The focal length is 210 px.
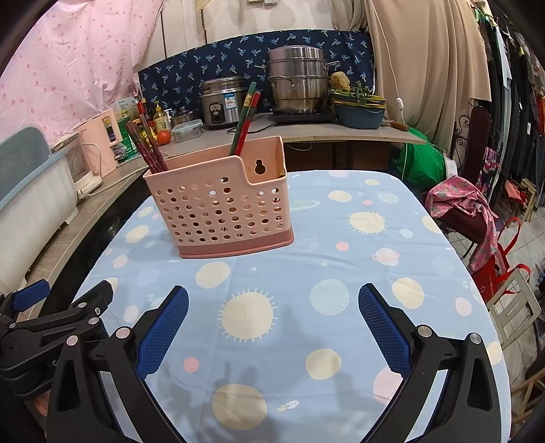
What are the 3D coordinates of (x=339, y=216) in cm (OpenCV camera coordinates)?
(11.3, -2.2, 35.2)

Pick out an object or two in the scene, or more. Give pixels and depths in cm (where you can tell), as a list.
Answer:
- caddy (221, 201): 25.7 cm
- chair (466, 225)

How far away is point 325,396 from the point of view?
0.147m

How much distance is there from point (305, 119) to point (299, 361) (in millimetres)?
897

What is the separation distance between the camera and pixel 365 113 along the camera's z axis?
68.9cm

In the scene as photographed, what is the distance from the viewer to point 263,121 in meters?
0.970

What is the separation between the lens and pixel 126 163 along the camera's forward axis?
665 millimetres

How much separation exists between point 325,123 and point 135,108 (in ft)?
3.708

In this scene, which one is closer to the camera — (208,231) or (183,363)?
(183,363)

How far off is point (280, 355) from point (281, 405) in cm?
5.5

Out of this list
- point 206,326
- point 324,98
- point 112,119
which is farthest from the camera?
point 324,98

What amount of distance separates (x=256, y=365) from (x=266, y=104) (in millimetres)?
1309

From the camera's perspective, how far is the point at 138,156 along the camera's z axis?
27.05 inches

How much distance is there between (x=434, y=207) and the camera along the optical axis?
792mm

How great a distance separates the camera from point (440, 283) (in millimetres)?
215

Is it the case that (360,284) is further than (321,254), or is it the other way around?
(321,254)

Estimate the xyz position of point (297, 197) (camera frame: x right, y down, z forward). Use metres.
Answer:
(0.047, -0.063, 0.415)

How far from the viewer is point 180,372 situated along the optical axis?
175 mm
